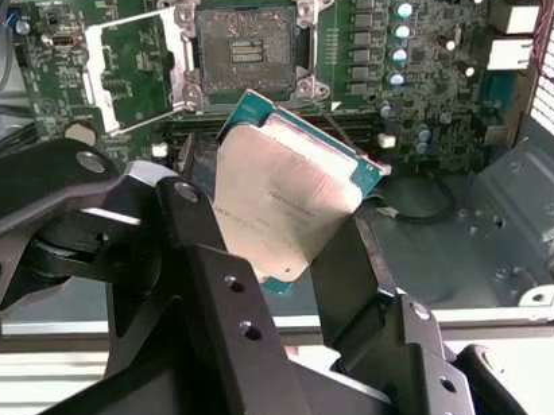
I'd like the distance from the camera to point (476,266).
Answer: 29.2 centimeters
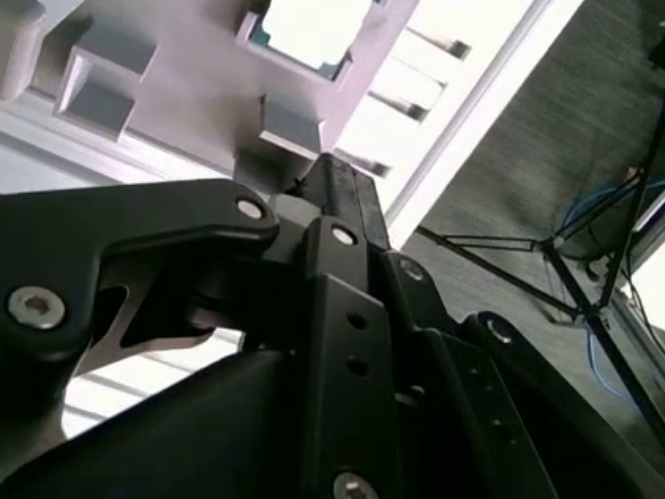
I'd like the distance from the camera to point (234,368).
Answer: 8.2 centimeters
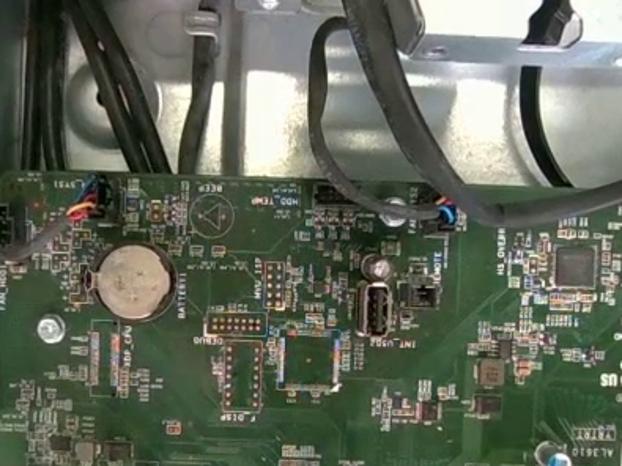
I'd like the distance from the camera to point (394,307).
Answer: 17.5 centimeters
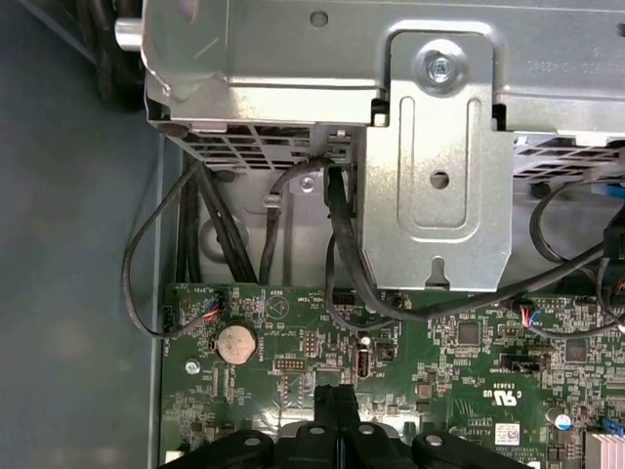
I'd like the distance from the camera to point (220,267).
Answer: 22.3 centimeters
